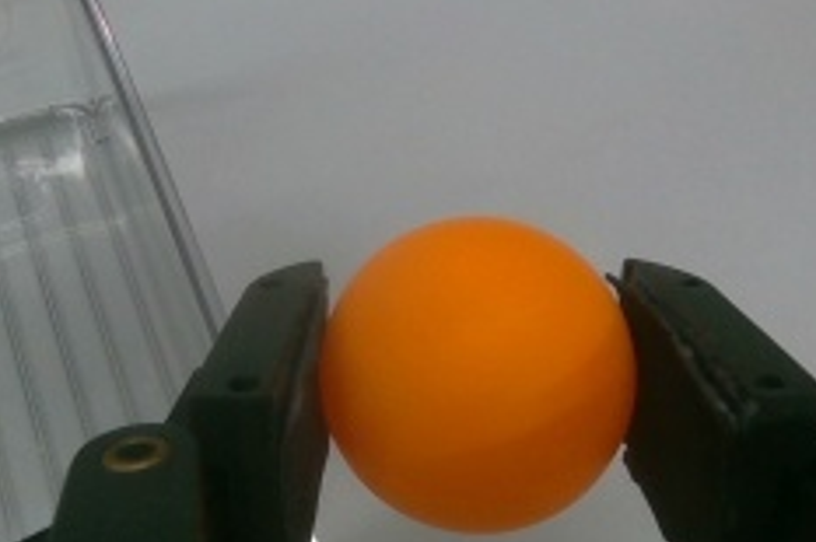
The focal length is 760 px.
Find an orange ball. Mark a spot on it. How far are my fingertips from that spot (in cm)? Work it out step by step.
Where the fingertips would meet: pixel (464, 327), depth ≈ 11.4 cm
Orange ball: pixel (478, 365), depth ≈ 7.9 cm
Forward = object depth − fingertip depth = 7.9 − 11.4 = -3.5 cm
Right of the fingertips ≈ -0.1 cm
Down from the fingertips ≈ 0.2 cm
Total distance = √(forward² + right² + down²) = √((-3.5)² + (-0.1)² + 0.2²) = 3.5 cm
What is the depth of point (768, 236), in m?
0.240
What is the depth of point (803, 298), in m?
0.230
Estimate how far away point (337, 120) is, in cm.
23.4
